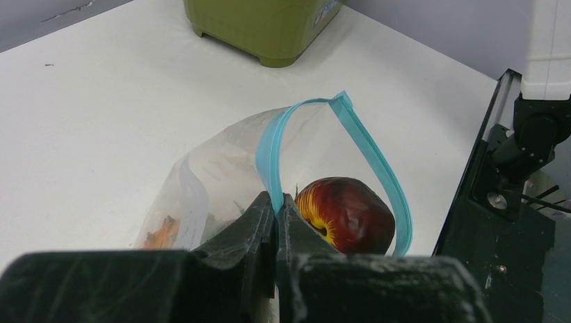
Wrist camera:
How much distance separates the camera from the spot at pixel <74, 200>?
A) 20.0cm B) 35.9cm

B)

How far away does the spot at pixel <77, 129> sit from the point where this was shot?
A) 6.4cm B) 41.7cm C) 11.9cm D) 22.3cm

B)

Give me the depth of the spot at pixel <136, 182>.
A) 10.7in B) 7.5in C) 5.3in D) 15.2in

D)

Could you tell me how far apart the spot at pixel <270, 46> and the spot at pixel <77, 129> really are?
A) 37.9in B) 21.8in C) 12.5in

C)

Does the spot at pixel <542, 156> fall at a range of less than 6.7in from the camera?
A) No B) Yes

A)

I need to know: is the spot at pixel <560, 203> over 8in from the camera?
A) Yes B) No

A)

